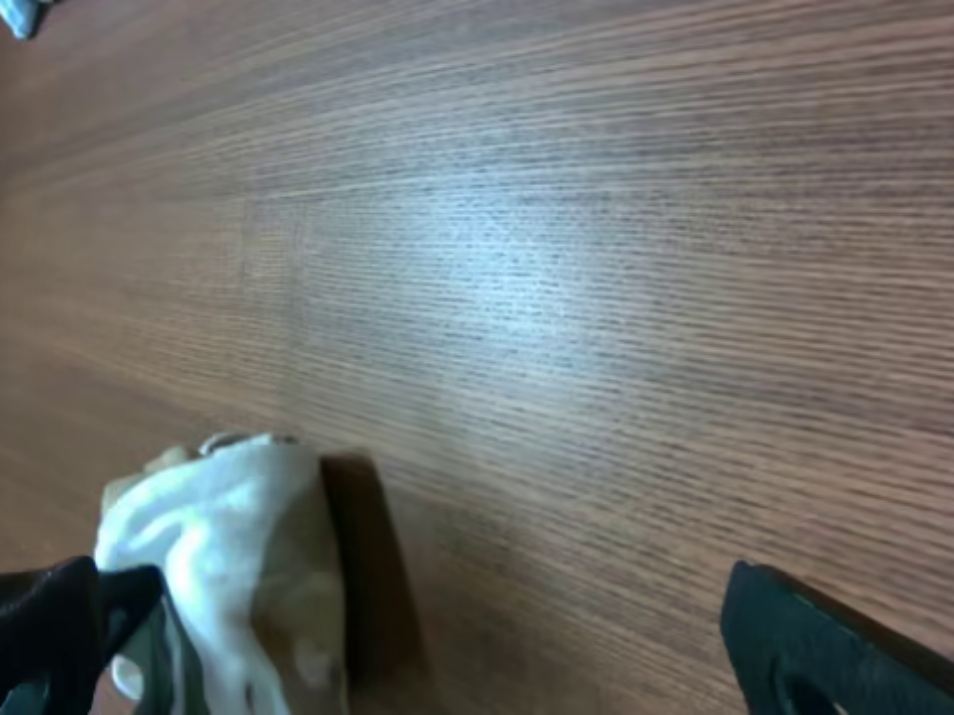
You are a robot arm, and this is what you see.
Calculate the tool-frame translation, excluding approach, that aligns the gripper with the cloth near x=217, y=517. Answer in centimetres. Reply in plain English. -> To center the cloth near x=217, y=517 on the tool axis, the gripper moves 7.2 cm to the left and 6.8 cm down.
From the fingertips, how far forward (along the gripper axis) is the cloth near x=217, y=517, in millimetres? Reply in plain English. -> The axial distance from the jaws to the cloth near x=217, y=517 is 102 mm.
